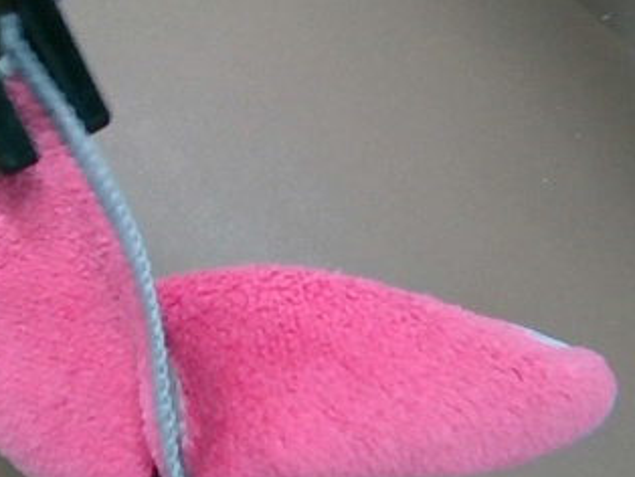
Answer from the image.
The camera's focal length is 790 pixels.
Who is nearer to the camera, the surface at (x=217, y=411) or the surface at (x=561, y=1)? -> surface at (x=217, y=411)
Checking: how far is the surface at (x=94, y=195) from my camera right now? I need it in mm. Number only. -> 169
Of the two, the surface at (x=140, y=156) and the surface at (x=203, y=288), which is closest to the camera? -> surface at (x=203, y=288)
